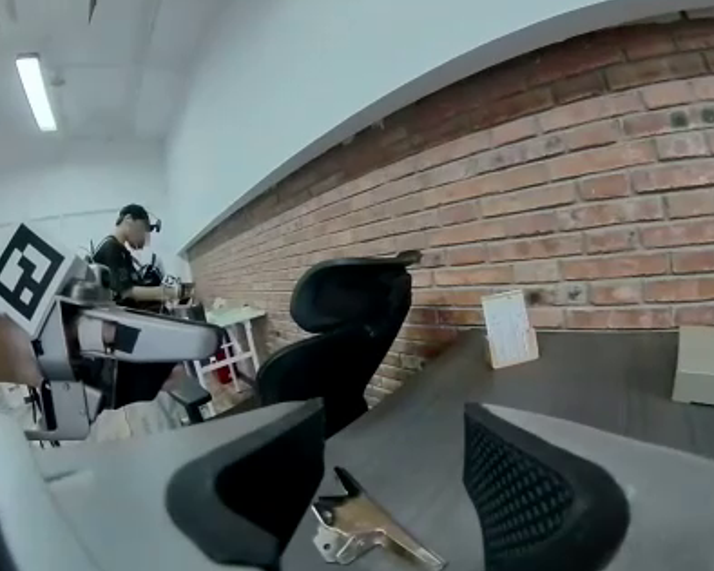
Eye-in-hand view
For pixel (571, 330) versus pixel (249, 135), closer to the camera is pixel (571, 330).
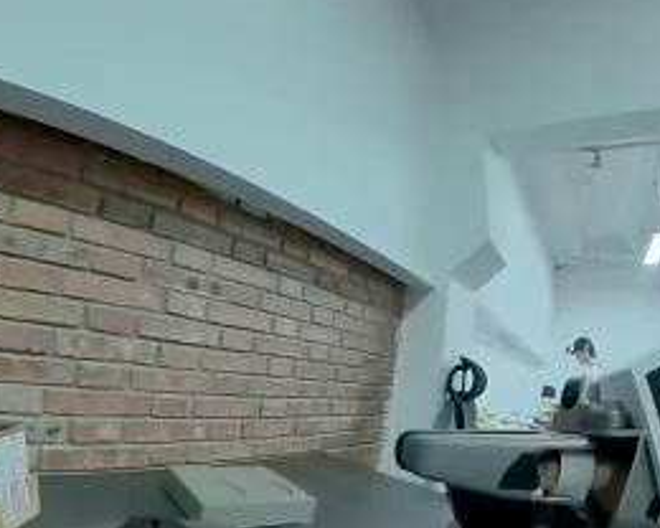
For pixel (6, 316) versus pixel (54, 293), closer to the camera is pixel (6, 316).
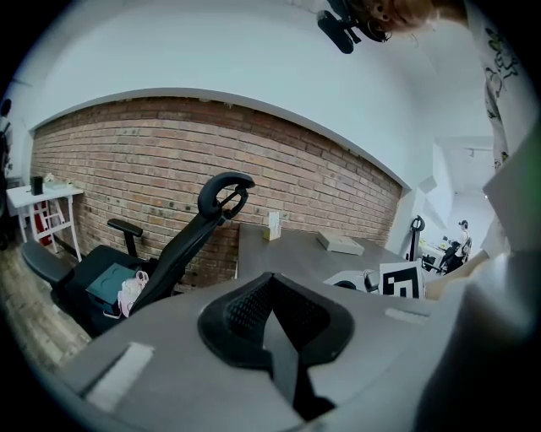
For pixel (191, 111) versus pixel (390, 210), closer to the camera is pixel (191, 111).
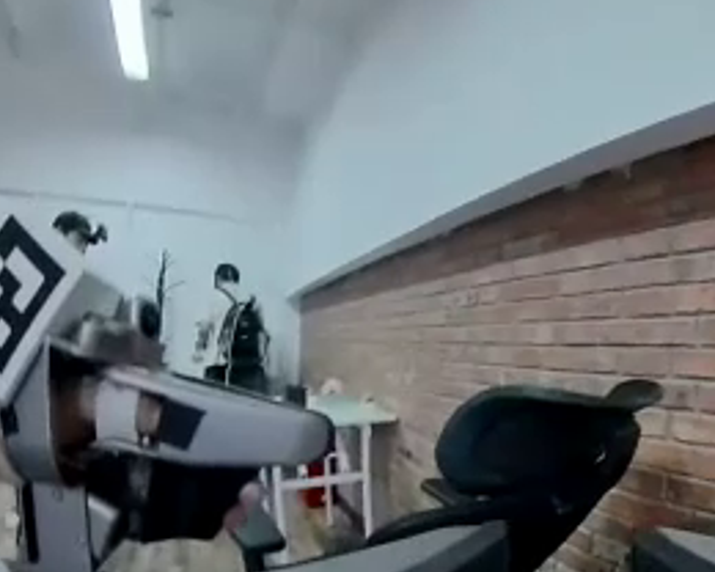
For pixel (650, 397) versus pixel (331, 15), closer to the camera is pixel (650, 397).
